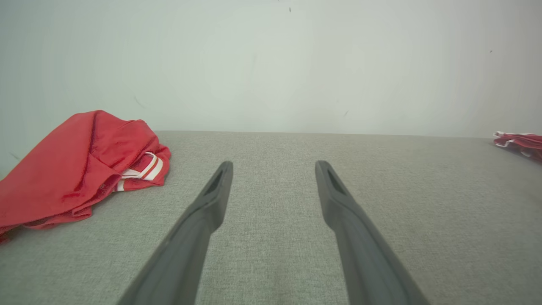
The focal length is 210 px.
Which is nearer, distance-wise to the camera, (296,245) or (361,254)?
(361,254)

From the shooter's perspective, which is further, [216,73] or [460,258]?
[216,73]

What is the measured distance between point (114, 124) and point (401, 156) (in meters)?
0.465

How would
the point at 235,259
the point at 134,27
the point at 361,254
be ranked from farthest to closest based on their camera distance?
the point at 134,27 > the point at 235,259 > the point at 361,254

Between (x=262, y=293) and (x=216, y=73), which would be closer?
(x=262, y=293)

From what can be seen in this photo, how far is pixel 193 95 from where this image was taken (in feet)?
1.807

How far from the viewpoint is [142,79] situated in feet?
1.720

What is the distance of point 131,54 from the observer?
0.494 metres

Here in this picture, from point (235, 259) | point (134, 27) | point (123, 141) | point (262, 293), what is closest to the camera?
point (262, 293)

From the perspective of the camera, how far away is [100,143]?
10.56 inches

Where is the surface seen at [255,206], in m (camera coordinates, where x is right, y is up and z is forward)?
(-0.018, -0.053, 0.241)

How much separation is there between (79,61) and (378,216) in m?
0.743

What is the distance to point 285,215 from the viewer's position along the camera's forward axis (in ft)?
0.760

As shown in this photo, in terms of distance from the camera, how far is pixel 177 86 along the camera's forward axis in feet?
1.763

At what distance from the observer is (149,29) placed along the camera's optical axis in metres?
0.471

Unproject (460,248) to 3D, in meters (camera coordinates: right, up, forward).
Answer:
(0.199, -0.092, 0.204)

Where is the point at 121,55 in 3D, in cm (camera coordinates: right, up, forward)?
(-37.9, 26.7, 49.4)

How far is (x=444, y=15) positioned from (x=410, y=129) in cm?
30.4

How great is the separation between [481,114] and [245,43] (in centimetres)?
74.9

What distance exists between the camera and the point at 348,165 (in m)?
0.321

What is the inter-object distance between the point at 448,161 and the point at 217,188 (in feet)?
1.411

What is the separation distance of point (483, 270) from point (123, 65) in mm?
757

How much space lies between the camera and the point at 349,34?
19.48 inches
